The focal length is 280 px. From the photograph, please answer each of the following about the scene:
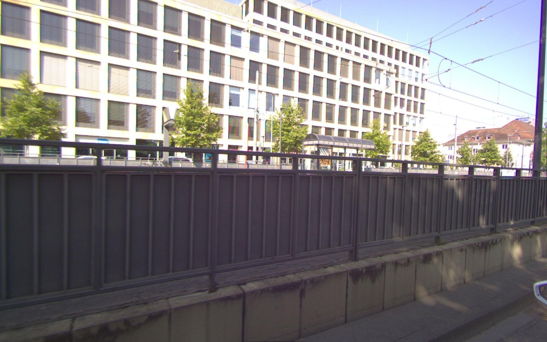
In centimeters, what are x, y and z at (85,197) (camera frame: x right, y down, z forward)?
(-666, 80, 982)

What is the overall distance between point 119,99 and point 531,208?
3435cm

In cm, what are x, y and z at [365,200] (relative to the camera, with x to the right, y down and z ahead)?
(90, 26, 281)

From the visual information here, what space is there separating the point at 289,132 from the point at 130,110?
17743 mm

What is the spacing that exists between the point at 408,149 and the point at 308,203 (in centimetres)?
4542

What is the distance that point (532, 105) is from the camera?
5.18 meters

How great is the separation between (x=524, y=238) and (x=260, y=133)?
117 feet

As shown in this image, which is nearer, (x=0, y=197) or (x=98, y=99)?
(x=0, y=197)

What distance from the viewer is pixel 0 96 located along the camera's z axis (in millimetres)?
25711

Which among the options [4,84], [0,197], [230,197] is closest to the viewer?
[230,197]

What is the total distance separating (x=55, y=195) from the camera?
370 inches

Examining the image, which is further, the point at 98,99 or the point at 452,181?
the point at 98,99

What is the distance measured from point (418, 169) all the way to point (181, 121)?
24120 millimetres

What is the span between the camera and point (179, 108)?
27.1 metres

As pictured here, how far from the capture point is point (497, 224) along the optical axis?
440cm

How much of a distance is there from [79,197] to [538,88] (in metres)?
12.7

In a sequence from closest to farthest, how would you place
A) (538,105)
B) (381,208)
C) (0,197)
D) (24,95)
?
(381,208)
(538,105)
(0,197)
(24,95)

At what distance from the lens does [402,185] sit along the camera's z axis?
19.8 m

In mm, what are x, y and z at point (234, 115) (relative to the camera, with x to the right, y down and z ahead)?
(-5498, -7363, 37279)

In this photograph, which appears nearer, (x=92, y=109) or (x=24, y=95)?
(x=24, y=95)

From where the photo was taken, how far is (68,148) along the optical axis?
28.2 m

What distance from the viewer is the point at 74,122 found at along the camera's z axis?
28.5m

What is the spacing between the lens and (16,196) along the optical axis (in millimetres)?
8901
